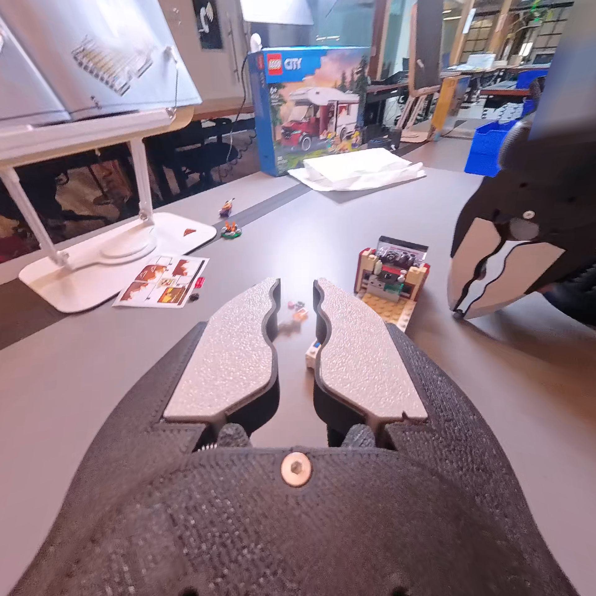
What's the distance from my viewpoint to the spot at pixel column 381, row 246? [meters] Approx. 0.268 meters.
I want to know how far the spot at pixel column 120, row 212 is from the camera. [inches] Approx. 54.8 inches.
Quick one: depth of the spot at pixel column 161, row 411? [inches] Approx. 2.5 inches.
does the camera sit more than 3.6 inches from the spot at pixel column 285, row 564 No.
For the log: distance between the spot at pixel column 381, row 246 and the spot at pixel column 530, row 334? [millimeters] Approx. 164 millimeters.
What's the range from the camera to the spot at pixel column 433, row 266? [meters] Approx. 0.326 meters.
